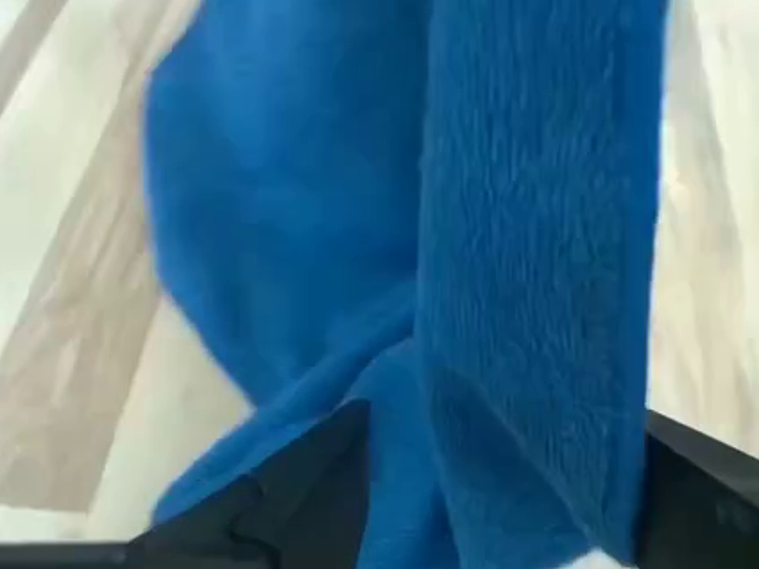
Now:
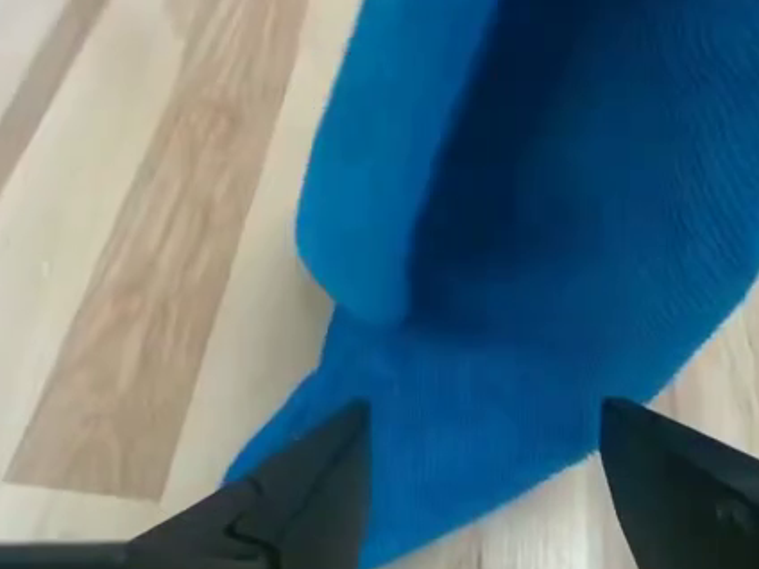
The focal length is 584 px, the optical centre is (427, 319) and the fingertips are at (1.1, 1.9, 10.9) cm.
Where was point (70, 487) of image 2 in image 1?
[2, 502]
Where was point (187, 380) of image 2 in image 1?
[119, 393]
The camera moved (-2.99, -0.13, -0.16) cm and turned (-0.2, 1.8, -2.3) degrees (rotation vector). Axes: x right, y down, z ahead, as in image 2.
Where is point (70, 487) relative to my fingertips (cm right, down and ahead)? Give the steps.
Same point in image 1: (2, 502)
Lens distortion: small
With the camera's turn undone = (2, 502) rotated by (0.2, -1.8, 2.3) degrees = (-33, 486)
Disparity in x = -33 − 70 = -103 px
Pixels from centre = -33 − 427 = -460 px
Depth = (focal length × move right − pixels from centre × move ahead) / disparity = (584 × (-2.99) − (-460) × (-0.16)) / (-103) = (-1746.16 − 73.6) / (-103) = -1819.76 / (-103) = 17.7 cm
Right of the camera = (x − centre x) × depth / focal length = (70 − 427) × 17.7 / 584 = -10.8 cm
Down from the camera = (y − centre y) × depth / focal length = (487 − 319) × 17.7 / 584 = 5.1 cm
From the fingertips = (right, down, depth) − fingertips = (-10.8, 5.1, 17.7) − (1.1, 1.9, 10.9) = (-11.9, 3.2, 6.8) cm
Between the fingers? no
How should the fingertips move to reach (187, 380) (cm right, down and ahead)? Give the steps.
Same point in image 1: (119, 393)
Lens distortion: small
With the camera's turn undone = (119, 393) rotated by (0.2, -1.8, 2.3) degrees = (93, 379)
Disparity in x = 93 − 187 = -94 px
Pixels from centre = 93 − 427 = -334 px
Depth = (focal length × move right − pixels from centre × move ahead) / disparity = (584 × (-2.99) − (-334) × (-0.16)) / (-94) = (-1746.16 − 53.44) / (-94) = -1799.6 / (-94) = 19.1 cm
Right of the camera = (x − centre x) × depth / focal length = (187 − 427) × 19.1 / 584 = -7.8 cm
Down from the camera = (y − centre y) × depth / focal length = (380 − 319) × 19.1 / 584 = 2.0 cm
From the fingertips = (right, down, depth) − fingertips = (-7.8, 2.0, 19.1) − (1.1, 1.9, 10.9) = (-8.9, 0.1, 8.2) cm
Between the fingers? no
